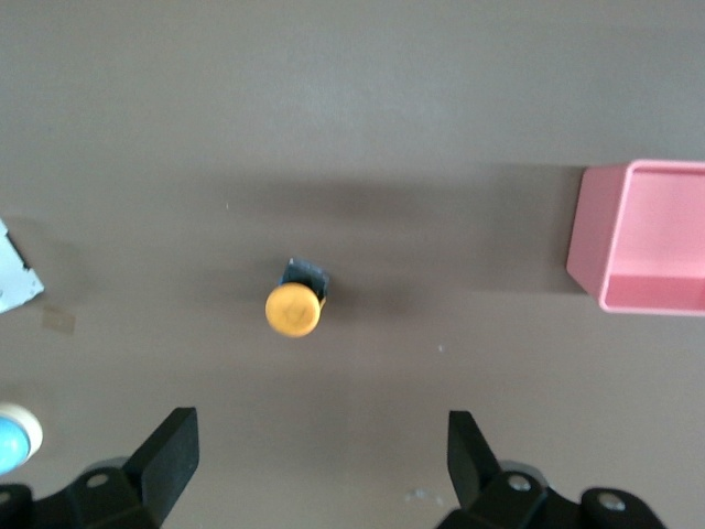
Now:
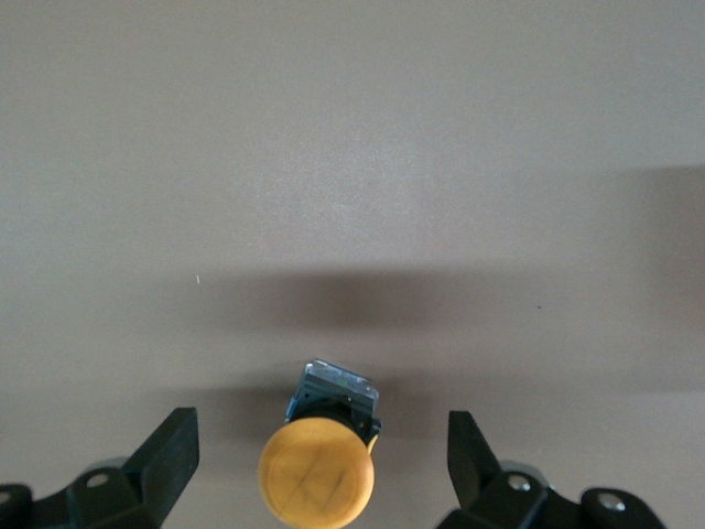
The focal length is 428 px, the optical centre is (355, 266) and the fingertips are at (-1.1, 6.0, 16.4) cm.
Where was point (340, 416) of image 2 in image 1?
[307, 285]
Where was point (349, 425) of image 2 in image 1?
[311, 290]
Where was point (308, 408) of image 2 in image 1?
[290, 280]
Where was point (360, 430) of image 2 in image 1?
[317, 293]
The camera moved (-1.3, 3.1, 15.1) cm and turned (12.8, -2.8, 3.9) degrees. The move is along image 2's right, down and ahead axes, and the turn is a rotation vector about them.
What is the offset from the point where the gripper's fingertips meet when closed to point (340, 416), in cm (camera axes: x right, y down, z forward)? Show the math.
Match in image 1: (307, 285)
Lens distortion: small
With the camera's turn undone = (307, 285) rotated by (-12.8, 2.8, -3.9) degrees = (332, 386)
Disparity in y = 386 - 416 = -30 px
Pixels from centre = 386 - 266 = 120 px
Depth = (focal length * move down - pixels from centre * move ahead) / disparity = (428 * 3.1 - 120 * 15.1) / (-30) = (1326.8 - 1812) / (-30) = -485.2 / (-30) = 16.2 cm
Right of the camera = (x - centre x) * depth / focal length = (340 - 355) * 16.2 / 428 = -0.6 cm
Down from the camera = (y - centre y) * depth / focal length = (416 - 266) * 16.2 / 428 = 5.7 cm
Offset = (right, down, depth) - fingertips = (-0.6, 5.7, 16.2) - (-1.1, 6.0, 16.4) = (0.5, -0.3, -0.2) cm
Between the fingers? yes
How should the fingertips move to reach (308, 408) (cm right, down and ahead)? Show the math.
Match in image 1: (290, 280)
Lens distortion: small, but the shift is too small to rely on once the turn is undone
Estimated depth: about 16.8 cm
Right of the camera = (x - centre x) * depth / focal length = (308 - 355) * 16.8 / 428 = -1.8 cm
Down from the camera = (y - centre y) * depth / focal length = (408 - 266) * 16.8 / 428 = 5.6 cm
Offset = (right, down, depth) - fingertips = (-1.8, 5.6, 16.8) - (-1.1, 6.0, 16.4) = (-0.7, -0.4, 0.4) cm
Between the fingers? yes
